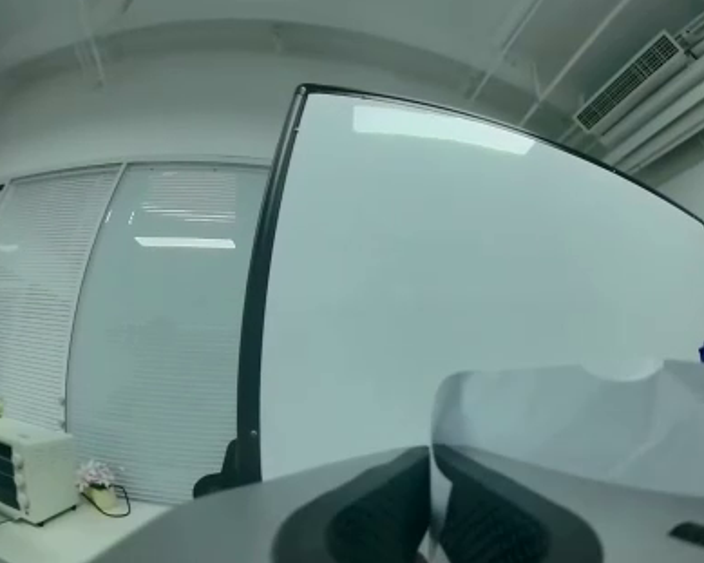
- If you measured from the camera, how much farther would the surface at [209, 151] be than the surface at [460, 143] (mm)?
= 1068
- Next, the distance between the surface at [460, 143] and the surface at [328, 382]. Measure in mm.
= 380
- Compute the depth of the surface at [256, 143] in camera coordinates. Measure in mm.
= 1488
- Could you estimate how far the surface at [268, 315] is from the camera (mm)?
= 265
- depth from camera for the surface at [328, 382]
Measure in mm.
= 242
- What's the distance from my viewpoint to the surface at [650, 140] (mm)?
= 1043
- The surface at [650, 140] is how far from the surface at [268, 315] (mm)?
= 2356
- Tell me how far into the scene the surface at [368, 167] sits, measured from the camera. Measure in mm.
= 343
